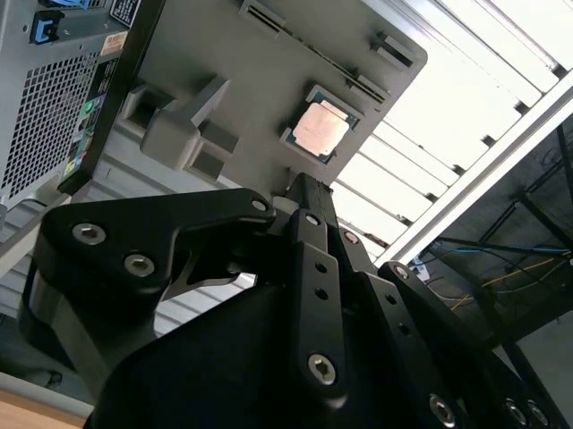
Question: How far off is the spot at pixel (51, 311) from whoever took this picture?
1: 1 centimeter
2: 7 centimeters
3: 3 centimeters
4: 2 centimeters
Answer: 2

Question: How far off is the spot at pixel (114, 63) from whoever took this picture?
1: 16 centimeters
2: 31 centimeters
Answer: 2

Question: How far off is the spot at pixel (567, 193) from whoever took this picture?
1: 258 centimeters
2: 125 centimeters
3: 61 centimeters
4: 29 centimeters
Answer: 2

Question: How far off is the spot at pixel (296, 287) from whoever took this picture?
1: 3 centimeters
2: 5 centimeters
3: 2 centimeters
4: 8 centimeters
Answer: 4

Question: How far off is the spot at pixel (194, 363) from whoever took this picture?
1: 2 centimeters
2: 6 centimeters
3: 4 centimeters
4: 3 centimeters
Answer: 2

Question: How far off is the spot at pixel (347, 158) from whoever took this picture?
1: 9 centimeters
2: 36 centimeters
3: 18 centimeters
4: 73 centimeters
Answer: 2

